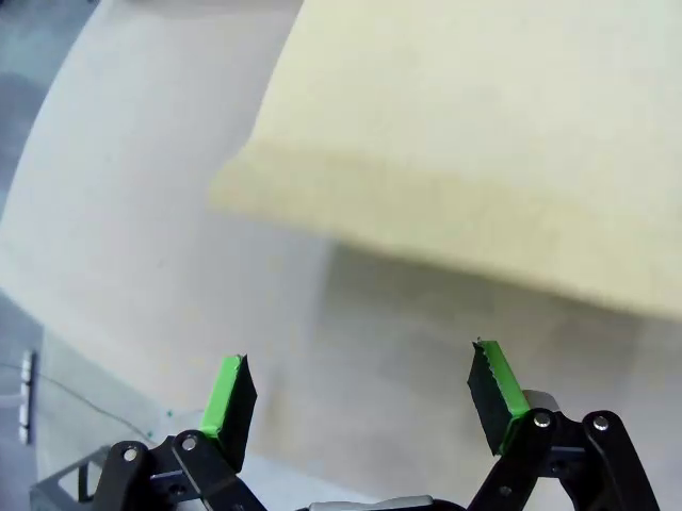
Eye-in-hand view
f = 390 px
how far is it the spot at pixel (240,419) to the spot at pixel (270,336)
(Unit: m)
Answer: 0.079 m.
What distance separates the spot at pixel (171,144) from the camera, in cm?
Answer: 22.3 cm.
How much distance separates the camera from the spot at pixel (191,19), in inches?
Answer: 9.2 in.
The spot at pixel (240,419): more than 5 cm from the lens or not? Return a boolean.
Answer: True
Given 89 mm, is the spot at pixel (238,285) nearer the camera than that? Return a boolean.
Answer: False
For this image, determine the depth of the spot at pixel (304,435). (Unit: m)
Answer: 0.183 m.
